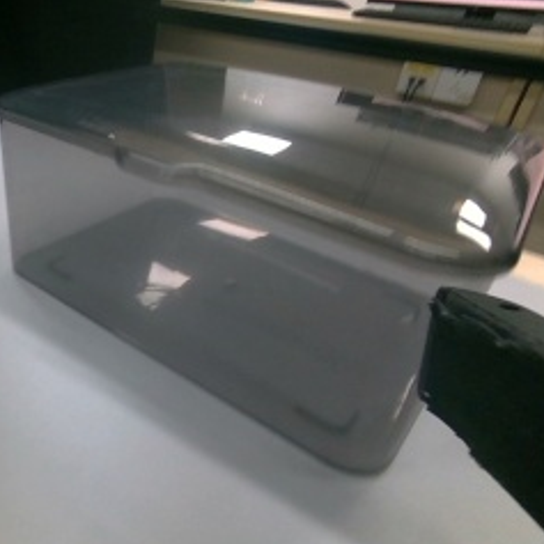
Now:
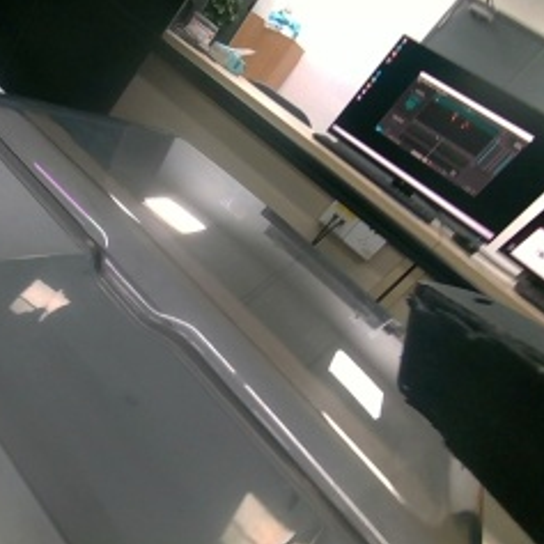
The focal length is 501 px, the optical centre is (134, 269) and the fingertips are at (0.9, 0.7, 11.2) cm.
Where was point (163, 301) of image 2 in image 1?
[179, 159]
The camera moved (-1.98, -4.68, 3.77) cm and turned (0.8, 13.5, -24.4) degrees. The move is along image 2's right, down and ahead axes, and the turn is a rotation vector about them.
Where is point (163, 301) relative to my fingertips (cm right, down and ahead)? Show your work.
In image 1: (179, 159)
Lens distortion: small
Without the rotation = (179, 159) rotated by (-0.8, -13.5, 24.4) degrees = (104, 170)
Disparity in y = 170 - 301 = -131 px
Pixels from centre = 170 - 269 = -99 px
Depth = (focal length * move down - pixels from centre * move ahead) / disparity = (501 * (-4.68) - (-99) * 3.77) / (-131) = (-2344.68 - (-373.23)) / (-131) = -1971.45 / (-131) = 15.0 cm
Right of the camera = (x - centre x) * depth / focal length = (163 - 134) * 15.0 / 501 = 0.9 cm
Down from the camera = (y - centre y) * depth / focal length = (301 - 269) * 15.0 / 501 = 1.0 cm
From the fingertips = (right, down, depth) - fingertips = (0.9, 1.0, 15.0) - (0.9, 0.7, 11.2) = (0.0, 0.3, 3.8) cm
Would closing now pinch that exact spot? no
